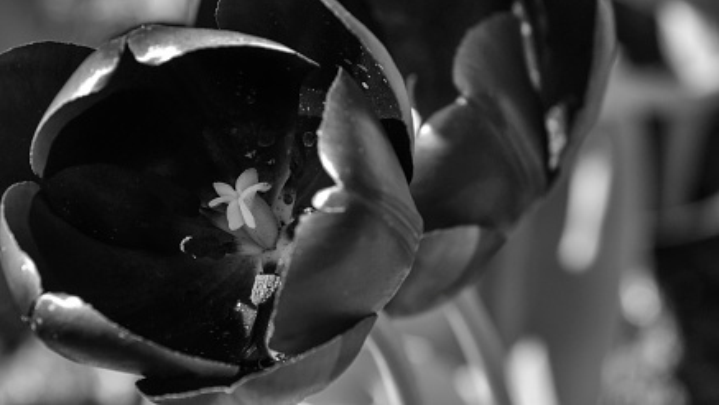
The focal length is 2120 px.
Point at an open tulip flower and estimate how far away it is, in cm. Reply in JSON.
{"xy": [443, 41], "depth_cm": 37.8}
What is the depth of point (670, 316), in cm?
52.9
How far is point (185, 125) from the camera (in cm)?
36.0
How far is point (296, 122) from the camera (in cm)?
36.2
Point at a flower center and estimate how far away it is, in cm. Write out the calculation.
Pixel: (249, 209)
Endpoints: (224, 183), (272, 249)
Apparent span = √((272 - 224)² + (249 - 183)²) = 82 px
Physical span ≈ 1.4 cm
Distance from the camera = focal length · physical span / apparent span = 2120 · 1.4 / 82 = 36.2 cm
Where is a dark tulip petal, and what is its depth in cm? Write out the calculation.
Pixel: (346, 231)
Endpoints: (320, 343), (359, 89)
Apparent span = √((359 - 320)² + (343 - 89)²) = 257 px
Physical span ≈ 3.8 cm
Distance from the camera = focal length · physical span / apparent span = 2120 · 3.8 / 257 = 31.3 cm
